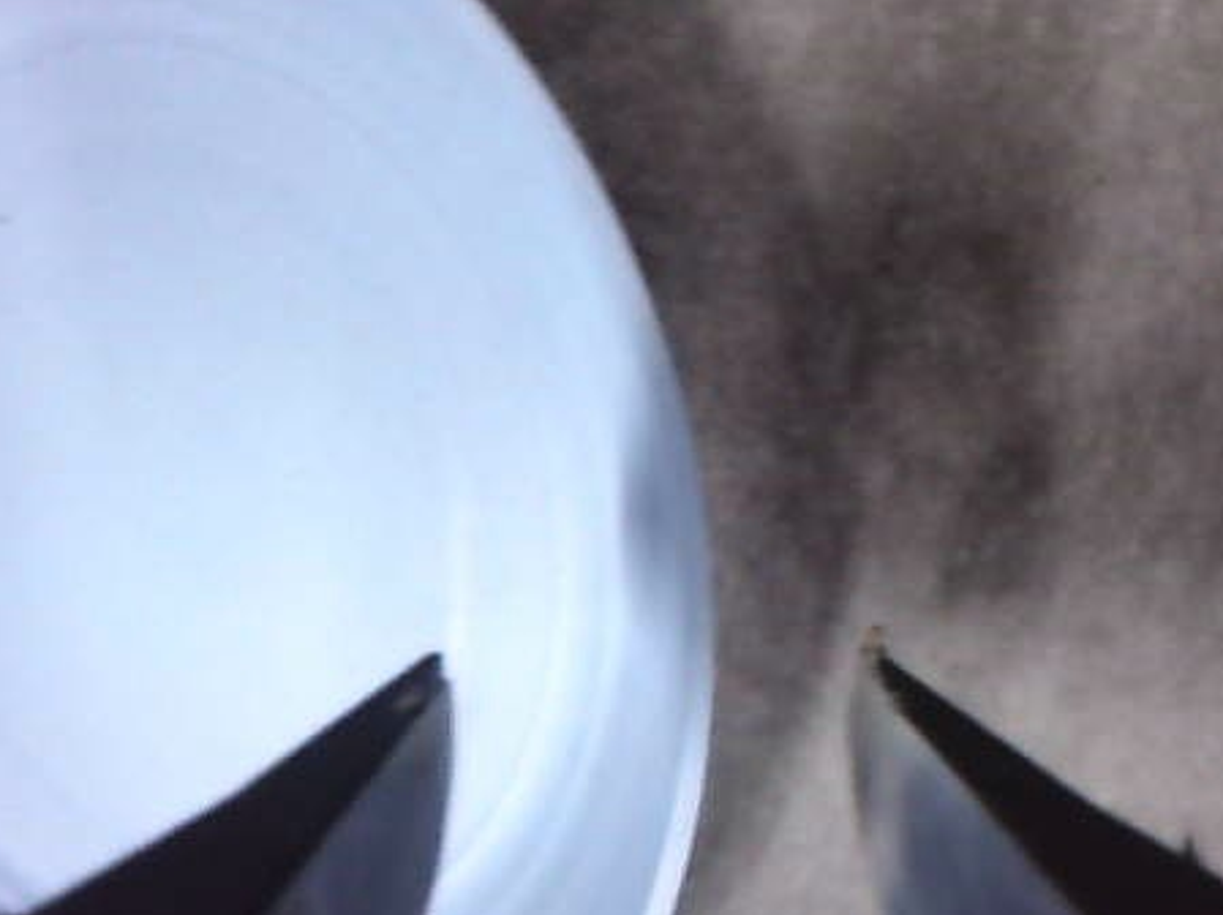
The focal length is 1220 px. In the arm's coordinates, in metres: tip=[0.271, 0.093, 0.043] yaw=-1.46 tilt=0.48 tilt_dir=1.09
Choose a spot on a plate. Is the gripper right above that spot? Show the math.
Plate: pixel (224, 377)
Where the gripper would land: (714, 701)
Offset right in the picture: about -0.078 m
Offset up in the picture: about 0.033 m
Picture right, in the arm's axes = (cos(yaw), sin(yaw)) = (cos(-1.46), sin(-1.46)) = (0.111, -0.994)
Picture up, in the arm's axes = (-sin(yaw), cos(yaw)) = (0.994, 0.111)
Move = offset right * picture right + offset up * picture up = -0.078 * (0.111, -0.994) + 0.033 * (0.994, 0.111) = (0.024, 0.081) m
Goal = tip + move = (0.271, 0.093) + (0.024, 0.081) = (0.295, 0.174) m
Distance to move = sqrt(0.024^2 + 0.081^2) = 0.084 m
Lined up (within 0.02 m)? 0.084 >= 0.02, so no
